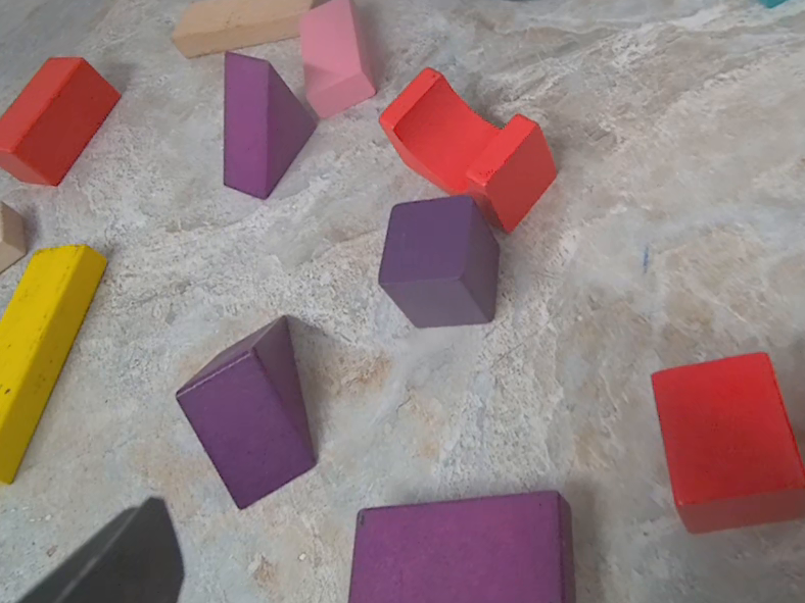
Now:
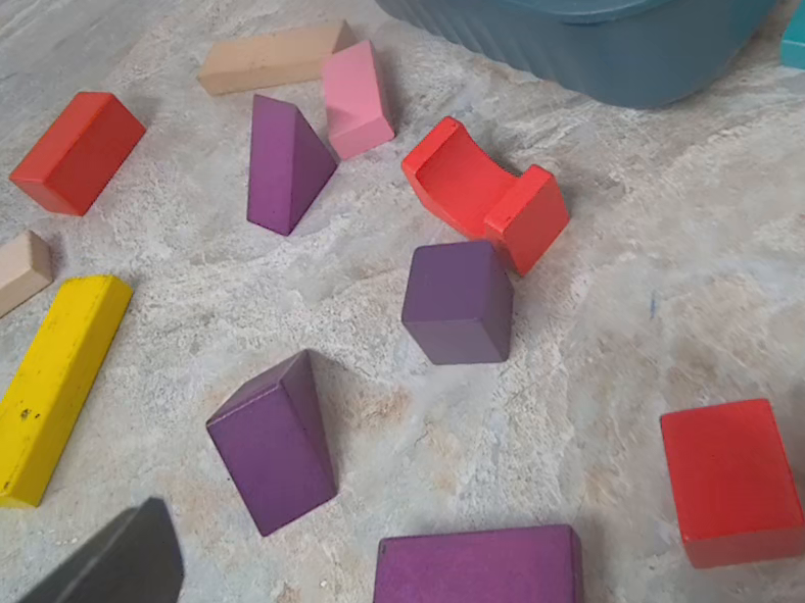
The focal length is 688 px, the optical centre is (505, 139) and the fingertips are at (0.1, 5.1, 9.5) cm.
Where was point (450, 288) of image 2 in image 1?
[429, 247]
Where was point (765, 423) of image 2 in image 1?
[765, 380]
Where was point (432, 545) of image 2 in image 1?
[413, 515]
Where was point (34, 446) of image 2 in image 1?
[4, 421]
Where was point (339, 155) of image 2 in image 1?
[318, 114]
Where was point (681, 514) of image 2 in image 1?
[676, 478]
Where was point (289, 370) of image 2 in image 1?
[265, 337]
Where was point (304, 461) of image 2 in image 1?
[281, 431]
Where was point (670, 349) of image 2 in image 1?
[664, 304]
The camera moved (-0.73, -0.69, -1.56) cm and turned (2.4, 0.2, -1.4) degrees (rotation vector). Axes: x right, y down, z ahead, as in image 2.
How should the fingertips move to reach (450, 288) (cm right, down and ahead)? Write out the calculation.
Match in image 1: (429, 247)
Lens distortion: small
Corrected for the turn = (429, 247) rotated by (-2.4, -0.2, 1.4) degrees = (423, 275)
Parallax in x = 423 − 450 = -27 px
Pixels from centre = 423 − 505 = -82 px
Depth = (focal length × move right − pixels from centre × move ahead) / parallax = (688 × (-0.73) − (-82) × (-1.56)) / (-27) = (-502.24 − 127.92) / (-27) = -630.16 / (-27) = 23.3 cm
Right of the camera ≈ -1.9 cm
Down from the camera ≈ 4.7 cm
Offset = (right, down, depth) − fingertips = (-1.9, 4.7, 23.3) − (0.1, 5.1, 9.5) = (-2.0, -0.4, 13.8) cm
Between the fingers? no
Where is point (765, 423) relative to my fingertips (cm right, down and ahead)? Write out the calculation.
Match in image 1: (765, 380)
Lens distortion: small
Corrected for the turn = (765, 380) rotated by (-2.4, -0.2, 1.4) degrees = (760, 419)
Parallax in x = 760 − 765 = -5 px, too small to triangulate
Depth ≈ 18.1 cm
Right of the camera ≈ 6.9 cm
Down from the camera ≈ 7.0 cm
Offset = (right, down, depth) − fingertips = (6.9, 7.0, 18.1) − (0.1, 5.1, 9.5) = (6.8, 1.9, 8.6) cm
Between the fingers? no
